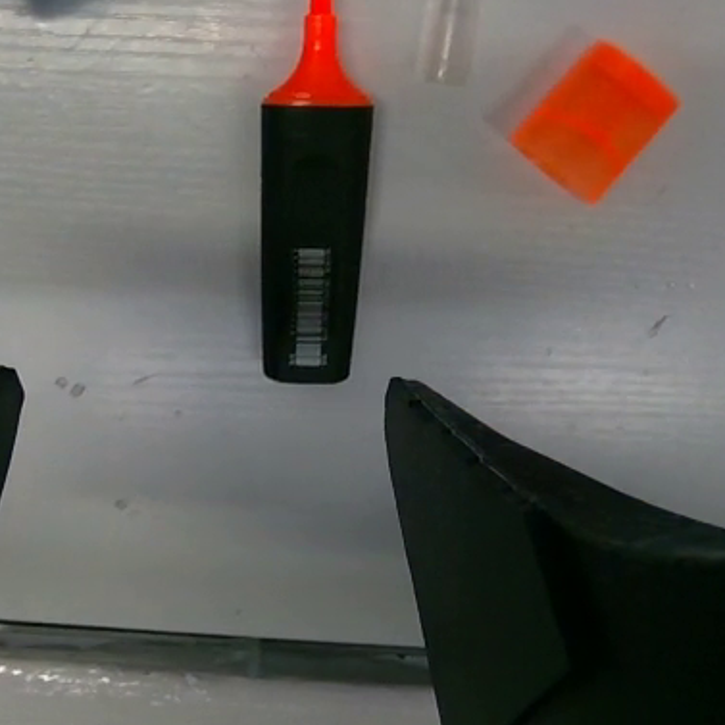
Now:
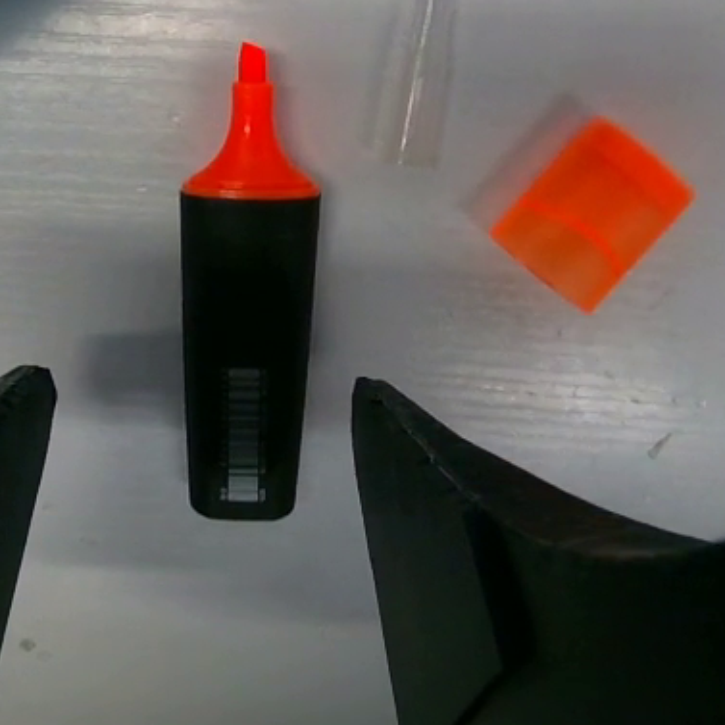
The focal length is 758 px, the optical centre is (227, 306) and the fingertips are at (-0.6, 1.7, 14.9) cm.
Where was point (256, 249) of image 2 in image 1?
[321, 147]
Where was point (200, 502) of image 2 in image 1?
[272, 368]
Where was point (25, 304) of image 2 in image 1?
[129, 204]
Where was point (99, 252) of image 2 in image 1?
[191, 159]
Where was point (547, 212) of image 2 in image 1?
[557, 120]
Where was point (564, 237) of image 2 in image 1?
[571, 141]
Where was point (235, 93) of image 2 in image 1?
[307, 23]
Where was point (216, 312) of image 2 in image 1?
[289, 200]
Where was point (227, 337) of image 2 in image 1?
[297, 222]
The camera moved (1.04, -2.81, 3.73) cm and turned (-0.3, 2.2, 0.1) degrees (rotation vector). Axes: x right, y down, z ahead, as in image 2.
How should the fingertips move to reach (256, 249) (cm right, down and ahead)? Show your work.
In image 1: (321, 147)
Lens distortion: small
With the camera's turn undone = (321, 147) rotated by (0.3, -2.2, -0.1) degrees = (291, 143)
Disparity in y = 143 - 249 = -106 px
Pixels from centre = 143 - 306 = -163 px
Depth = (focal length * move down - pixels from centre * move ahead) / disparity = (758 * (-2.81) - (-163) * 3.73) / (-106) = (-2129.98 - (-607.99)) / (-106) = -1521.99 / (-106) = 14.4 cm
Right of the camera = (x - centre x) * depth / focal length = (256 - 227) * 14.4 / 758 = 0.6 cm
Down from the camera = (y - centre y) * depth / focal length = (249 - 306) * 14.4 / 758 = -1.1 cm
From the fingertips = (right, down, depth) - fingertips = (0.6, -1.1, 14.4) - (-0.6, 1.7, 14.9) = (1.2, -2.8, -0.5) cm
Would the fingertips close on that exact spot? no
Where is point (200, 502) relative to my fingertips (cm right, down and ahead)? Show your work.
In image 1: (272, 368)
Lens distortion: small
With the camera's turn undone = (272, 368) rotated by (0.3, -2.2, -0.1) degrees = (243, 364)
Disparity in y = 364 - 502 = -138 px
Pixels from centre = 364 - 306 = 58 px
Depth = (focal length * move down - pixels from centre * move ahead) / disparity = (758 * (-2.81) - 58 * 3.73) / (-138) = (-2129.98 - 216.34) / (-138) = -2346.32 / (-138) = 17.0 cm
Right of the camera = (x - centre x) * depth / focal length = (200 - 227) * 17.0 / 758 = -0.6 cm
Down from the camera = (y - centre y) * depth / focal length = (502 - 306) * 17.0 / 758 = 4.4 cm
From the fingertips = (right, down, depth) - fingertips = (-0.6, 4.4, 17.0) - (-0.6, 1.7, 14.9) = (0.0, 2.7, 2.1) cm
Would the fingertips close on that exact spot? no
